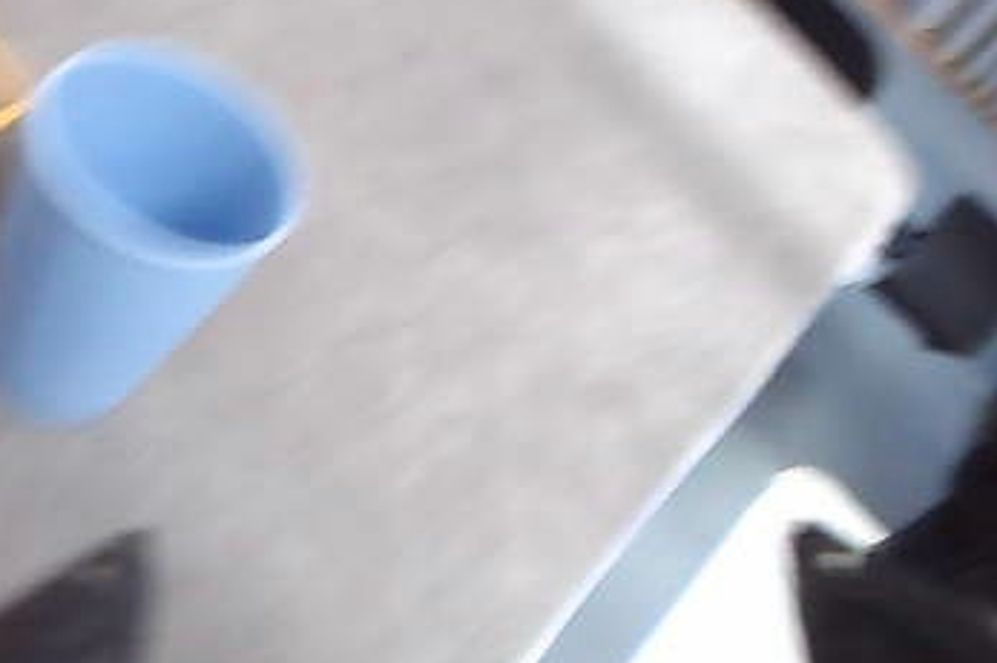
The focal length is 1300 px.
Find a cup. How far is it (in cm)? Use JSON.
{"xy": [156, 182], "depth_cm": 42.8}
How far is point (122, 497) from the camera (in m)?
0.435
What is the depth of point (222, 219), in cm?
42.0
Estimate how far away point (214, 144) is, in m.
0.418
